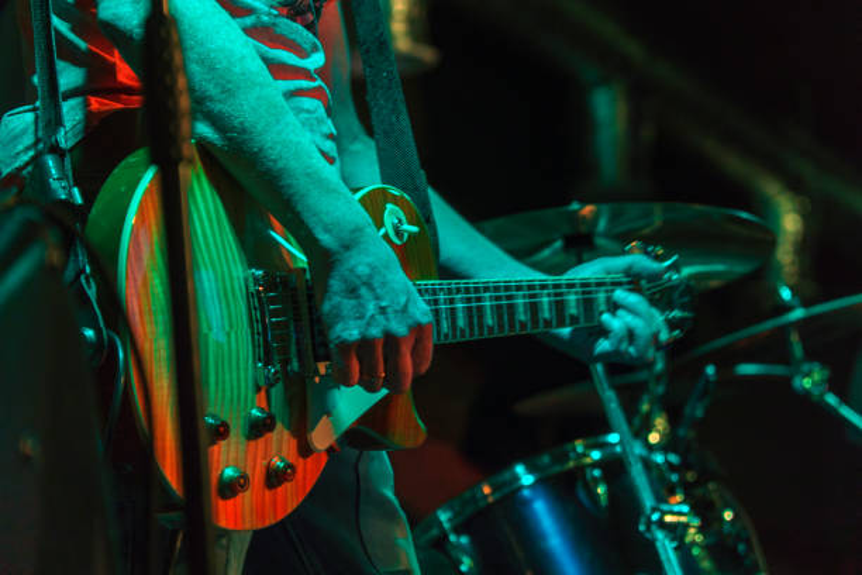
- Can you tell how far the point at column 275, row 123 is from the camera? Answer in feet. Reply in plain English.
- Roughly 6.0 ft from the viewpoint.
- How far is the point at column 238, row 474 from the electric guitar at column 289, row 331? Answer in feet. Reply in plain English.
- I get 0.7 ft.
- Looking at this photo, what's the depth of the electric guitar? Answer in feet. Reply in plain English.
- Approximately 6.1 ft.
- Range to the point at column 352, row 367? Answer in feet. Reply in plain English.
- The depth is 5.9 ft.
